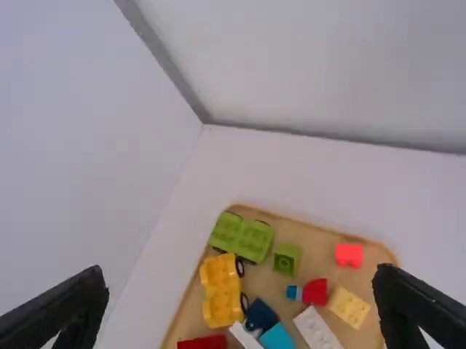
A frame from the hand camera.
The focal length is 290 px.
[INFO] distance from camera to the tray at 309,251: 405 mm
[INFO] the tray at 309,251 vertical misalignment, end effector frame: 200 mm down
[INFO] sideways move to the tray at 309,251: 100 mm to the right
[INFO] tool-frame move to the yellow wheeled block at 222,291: 24 mm to the left / 247 mm down / 216 mm forward
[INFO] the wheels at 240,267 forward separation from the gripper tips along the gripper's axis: 246 mm
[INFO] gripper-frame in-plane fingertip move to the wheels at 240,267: 1 mm to the right / 229 mm down
